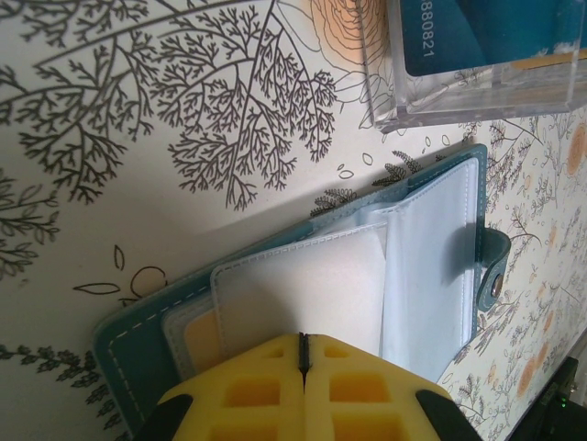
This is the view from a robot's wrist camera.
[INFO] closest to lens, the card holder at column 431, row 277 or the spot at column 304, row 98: the spot at column 304, row 98
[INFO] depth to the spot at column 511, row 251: 220 millimeters
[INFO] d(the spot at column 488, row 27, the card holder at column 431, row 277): 94 millimeters
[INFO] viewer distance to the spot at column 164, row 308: 76 millimeters
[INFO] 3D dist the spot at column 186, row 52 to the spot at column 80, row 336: 59 millimeters
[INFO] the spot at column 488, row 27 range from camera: 86 millimeters
